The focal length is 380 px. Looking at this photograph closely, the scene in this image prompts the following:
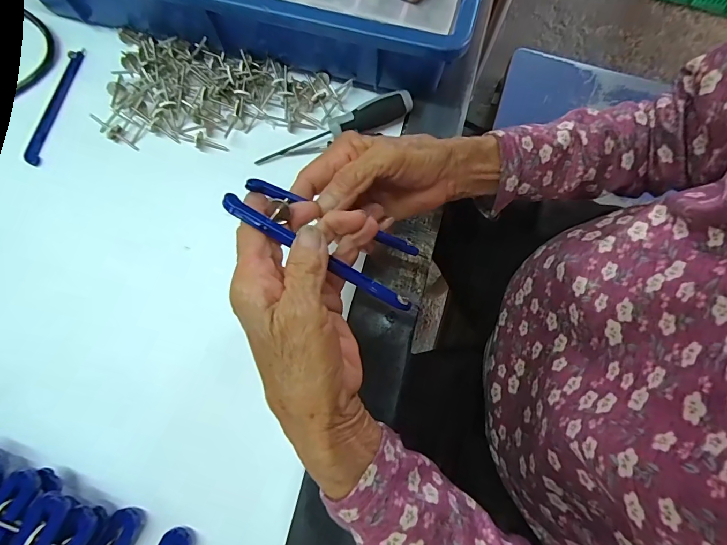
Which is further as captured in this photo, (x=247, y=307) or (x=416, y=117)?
(x=416, y=117)

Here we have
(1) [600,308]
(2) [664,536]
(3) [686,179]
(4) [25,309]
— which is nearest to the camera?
(2) [664,536]

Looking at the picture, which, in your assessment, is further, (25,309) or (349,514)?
(25,309)

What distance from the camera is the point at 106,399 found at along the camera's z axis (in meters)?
0.308

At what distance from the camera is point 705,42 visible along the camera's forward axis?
1.272m

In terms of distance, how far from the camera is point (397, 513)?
18.0 centimetres

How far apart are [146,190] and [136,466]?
0.233 m

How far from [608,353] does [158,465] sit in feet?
1.072

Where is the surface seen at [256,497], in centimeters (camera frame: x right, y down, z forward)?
(-8.5, 18.0, 30.7)

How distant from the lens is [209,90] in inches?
13.96

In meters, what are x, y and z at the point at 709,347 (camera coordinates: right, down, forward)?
(0.162, 0.035, 0.179)

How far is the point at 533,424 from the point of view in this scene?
0.264 metres

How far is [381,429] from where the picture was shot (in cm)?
20.8

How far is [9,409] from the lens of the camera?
0.288 meters

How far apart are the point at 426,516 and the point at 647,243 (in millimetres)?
206

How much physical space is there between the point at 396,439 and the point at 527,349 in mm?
143

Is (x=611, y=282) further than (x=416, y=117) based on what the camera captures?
No

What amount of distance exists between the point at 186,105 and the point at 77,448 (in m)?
0.297

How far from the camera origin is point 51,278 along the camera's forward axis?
328 millimetres

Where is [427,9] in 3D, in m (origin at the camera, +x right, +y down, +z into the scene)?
(0.064, -0.262, 0.381)

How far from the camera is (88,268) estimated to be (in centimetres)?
33.7

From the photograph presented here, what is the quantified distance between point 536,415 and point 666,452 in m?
0.096

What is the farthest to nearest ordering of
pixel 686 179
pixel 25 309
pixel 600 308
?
pixel 25 309
pixel 686 179
pixel 600 308
